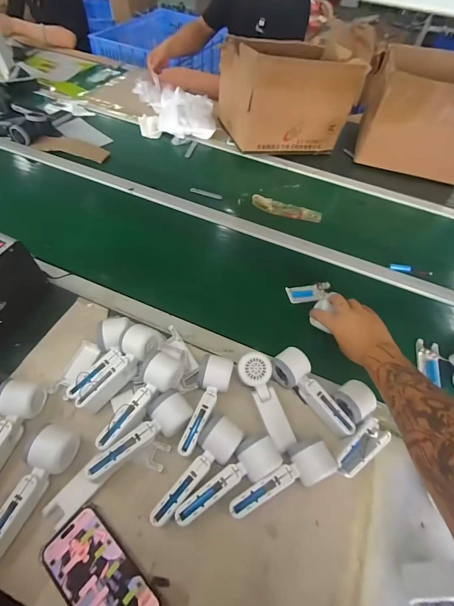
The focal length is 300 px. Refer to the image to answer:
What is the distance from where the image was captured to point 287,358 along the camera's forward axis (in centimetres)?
54.2

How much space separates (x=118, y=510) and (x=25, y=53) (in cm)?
182.4

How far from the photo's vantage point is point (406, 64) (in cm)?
94.6

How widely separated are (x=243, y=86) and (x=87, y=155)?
0.507m

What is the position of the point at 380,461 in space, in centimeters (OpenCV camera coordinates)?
(24.4, 25.2, 47.4)

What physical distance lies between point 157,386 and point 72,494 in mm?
186

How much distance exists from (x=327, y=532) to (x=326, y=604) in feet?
0.245

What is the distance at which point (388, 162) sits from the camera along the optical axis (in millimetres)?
953

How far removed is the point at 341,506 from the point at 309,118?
3.237 ft

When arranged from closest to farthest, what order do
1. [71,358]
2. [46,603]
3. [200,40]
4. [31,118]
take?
1. [46,603]
2. [71,358]
3. [31,118]
4. [200,40]

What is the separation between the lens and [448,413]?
0.338m

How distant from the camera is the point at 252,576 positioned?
1.298 ft

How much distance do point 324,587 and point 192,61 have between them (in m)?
1.906

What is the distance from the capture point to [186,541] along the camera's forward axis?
1.358ft

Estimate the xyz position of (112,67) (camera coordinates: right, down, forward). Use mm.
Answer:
(-510, -1053, 1333)

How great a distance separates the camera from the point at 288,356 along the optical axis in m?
0.542

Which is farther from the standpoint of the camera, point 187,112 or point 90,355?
point 187,112

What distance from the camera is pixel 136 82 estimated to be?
121.0 cm

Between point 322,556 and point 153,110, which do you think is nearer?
point 322,556

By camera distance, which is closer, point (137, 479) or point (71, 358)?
point (137, 479)

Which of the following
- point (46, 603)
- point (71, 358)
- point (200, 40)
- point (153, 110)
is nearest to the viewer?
point (46, 603)

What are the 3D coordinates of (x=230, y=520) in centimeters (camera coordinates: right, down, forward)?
(0.5, 31.0, 42.6)

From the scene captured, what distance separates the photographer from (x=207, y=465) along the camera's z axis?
1.408 ft
